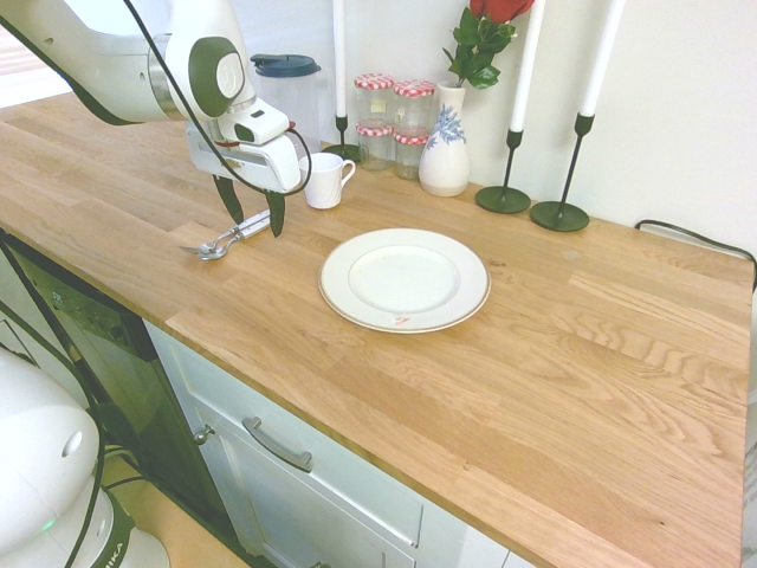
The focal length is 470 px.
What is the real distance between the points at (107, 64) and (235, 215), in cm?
31.4
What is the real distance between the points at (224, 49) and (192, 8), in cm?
6.1
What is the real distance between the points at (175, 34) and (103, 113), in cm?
12.6
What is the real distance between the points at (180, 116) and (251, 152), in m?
0.129
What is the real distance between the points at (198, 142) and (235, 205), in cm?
11.5
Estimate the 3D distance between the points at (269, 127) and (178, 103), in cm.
12.9
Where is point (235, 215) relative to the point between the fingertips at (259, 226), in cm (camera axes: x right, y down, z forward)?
-4.0, -1.8, 0.0
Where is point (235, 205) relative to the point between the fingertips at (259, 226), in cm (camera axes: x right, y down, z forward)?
-3.8, -3.5, -0.7
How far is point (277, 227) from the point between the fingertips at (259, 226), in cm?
5.3
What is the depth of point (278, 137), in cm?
64.9
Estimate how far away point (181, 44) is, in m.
0.502
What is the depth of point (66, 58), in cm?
46.8
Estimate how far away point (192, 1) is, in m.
0.534
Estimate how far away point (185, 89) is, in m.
0.509
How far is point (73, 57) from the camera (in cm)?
47.3
